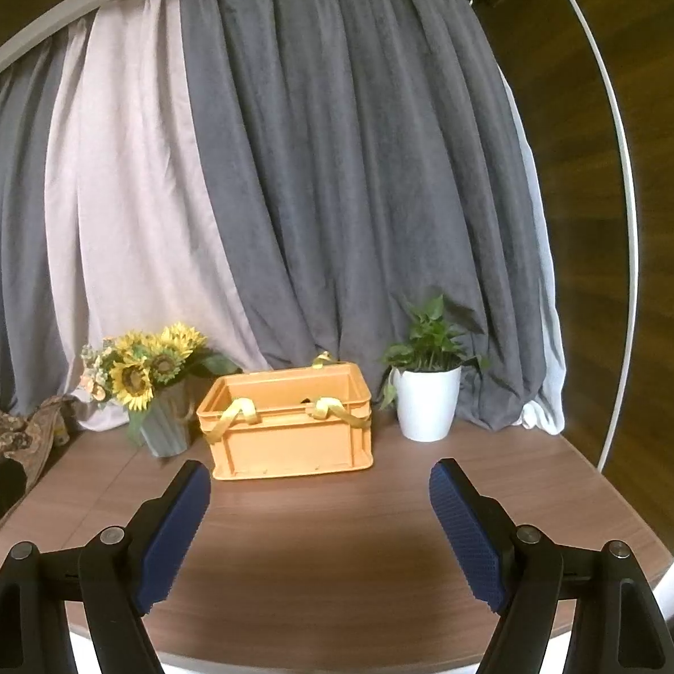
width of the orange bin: 27.8 cm
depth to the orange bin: 56.1 cm
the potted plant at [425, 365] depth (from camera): 64.4 cm
